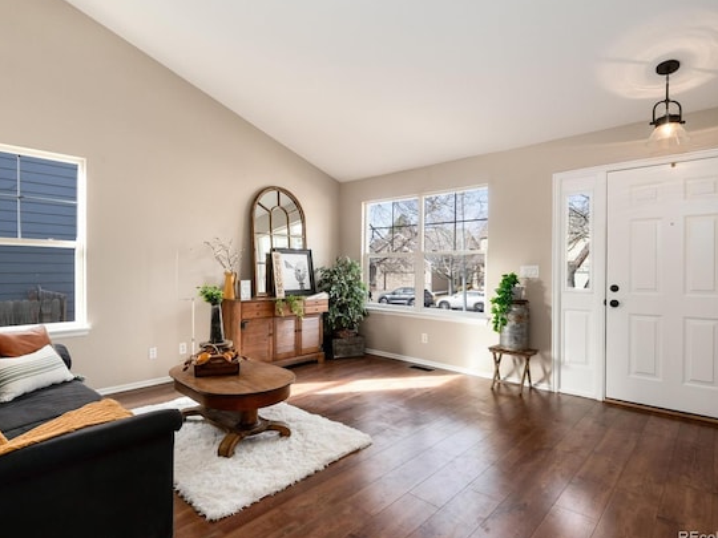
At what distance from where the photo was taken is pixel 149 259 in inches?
152

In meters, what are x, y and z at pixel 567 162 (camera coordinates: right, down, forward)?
(2.01, -1.03, 3.93)

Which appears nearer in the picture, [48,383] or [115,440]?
[115,440]

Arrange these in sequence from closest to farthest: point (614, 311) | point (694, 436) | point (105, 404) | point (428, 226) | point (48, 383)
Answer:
1. point (105, 404)
2. point (48, 383)
3. point (694, 436)
4. point (614, 311)
5. point (428, 226)

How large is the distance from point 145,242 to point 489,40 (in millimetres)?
3517

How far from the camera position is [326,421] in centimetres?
302

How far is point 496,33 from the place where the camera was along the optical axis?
2.82m

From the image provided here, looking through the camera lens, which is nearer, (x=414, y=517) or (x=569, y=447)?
(x=414, y=517)

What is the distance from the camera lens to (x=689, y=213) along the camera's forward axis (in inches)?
132

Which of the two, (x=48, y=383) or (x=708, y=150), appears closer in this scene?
(x=48, y=383)

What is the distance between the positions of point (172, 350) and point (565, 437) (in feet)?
12.0

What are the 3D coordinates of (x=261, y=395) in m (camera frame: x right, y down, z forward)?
(-0.61, 0.78, 2.41)

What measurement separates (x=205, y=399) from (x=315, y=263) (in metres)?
3.28

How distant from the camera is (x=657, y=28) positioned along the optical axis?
2.57 meters

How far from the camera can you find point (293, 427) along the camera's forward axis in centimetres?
289

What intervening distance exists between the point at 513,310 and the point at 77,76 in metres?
4.62

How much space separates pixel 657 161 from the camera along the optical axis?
347 cm

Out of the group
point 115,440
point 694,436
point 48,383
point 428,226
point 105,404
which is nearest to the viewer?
point 115,440

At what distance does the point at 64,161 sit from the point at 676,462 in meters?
5.19

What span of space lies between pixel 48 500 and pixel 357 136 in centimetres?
418

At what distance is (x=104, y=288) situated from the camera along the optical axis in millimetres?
3569

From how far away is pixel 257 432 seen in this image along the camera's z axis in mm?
2627

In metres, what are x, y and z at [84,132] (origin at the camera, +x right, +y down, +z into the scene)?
(-2.50, -1.25, 3.44)
